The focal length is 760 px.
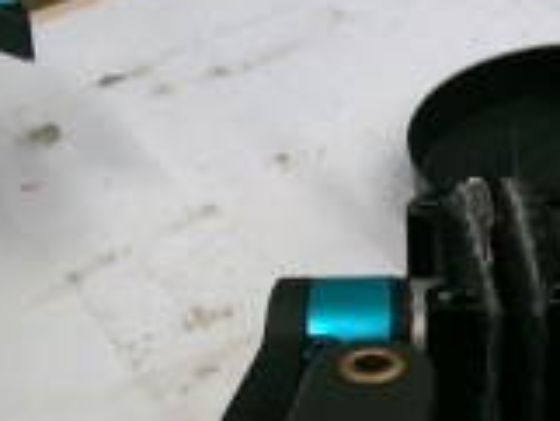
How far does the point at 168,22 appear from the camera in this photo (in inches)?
23.05

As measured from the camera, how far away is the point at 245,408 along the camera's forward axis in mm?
81

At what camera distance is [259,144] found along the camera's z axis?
42.5 centimetres

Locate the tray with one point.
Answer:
(471, 109)

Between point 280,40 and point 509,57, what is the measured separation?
185 millimetres

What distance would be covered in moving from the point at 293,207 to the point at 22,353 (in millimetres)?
134

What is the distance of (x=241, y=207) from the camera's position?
381mm

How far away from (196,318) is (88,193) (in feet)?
0.416

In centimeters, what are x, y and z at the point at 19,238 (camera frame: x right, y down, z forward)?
(-12.5, 1.5, 40.0)

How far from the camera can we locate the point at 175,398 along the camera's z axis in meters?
0.291

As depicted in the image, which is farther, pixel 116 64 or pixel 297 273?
pixel 116 64

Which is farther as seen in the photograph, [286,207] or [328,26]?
[328,26]

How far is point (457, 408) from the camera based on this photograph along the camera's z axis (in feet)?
0.276

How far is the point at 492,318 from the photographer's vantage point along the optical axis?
0.084 metres

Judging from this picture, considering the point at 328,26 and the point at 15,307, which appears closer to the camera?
the point at 15,307

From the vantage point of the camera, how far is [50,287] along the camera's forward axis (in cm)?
36.3

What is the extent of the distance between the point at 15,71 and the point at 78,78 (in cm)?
5.6

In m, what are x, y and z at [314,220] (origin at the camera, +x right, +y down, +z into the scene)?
(0.017, 0.005, 0.360)
